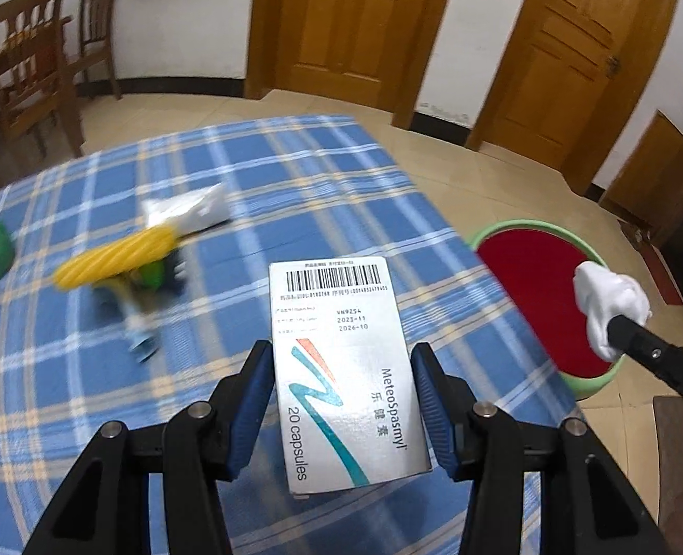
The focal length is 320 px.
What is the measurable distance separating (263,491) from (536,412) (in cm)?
18.9

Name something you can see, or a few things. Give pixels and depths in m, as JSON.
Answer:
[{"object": "silver medicine box", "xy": [346, 364], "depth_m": 0.110}]

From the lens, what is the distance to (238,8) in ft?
3.845

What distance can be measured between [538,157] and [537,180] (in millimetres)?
326

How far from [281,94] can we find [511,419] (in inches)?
80.74

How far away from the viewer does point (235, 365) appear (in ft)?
0.594

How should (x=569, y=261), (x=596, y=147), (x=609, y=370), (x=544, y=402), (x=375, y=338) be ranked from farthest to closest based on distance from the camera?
1. (x=596, y=147)
2. (x=569, y=261)
3. (x=609, y=370)
4. (x=544, y=402)
5. (x=375, y=338)

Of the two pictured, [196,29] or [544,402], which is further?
[196,29]

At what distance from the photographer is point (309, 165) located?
12.41 inches

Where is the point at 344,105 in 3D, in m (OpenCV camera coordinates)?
(0.015, -1.028, 1.716)

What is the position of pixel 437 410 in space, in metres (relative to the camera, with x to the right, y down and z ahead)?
(0.028, 0.039, 0.085)

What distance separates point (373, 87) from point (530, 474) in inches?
77.52

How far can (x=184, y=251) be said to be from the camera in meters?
0.225

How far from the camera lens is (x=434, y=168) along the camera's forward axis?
56.44 inches

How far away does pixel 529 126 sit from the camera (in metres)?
1.650

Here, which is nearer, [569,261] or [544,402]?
[544,402]

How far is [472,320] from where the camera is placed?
0.227 m

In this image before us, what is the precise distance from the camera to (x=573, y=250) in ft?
1.175
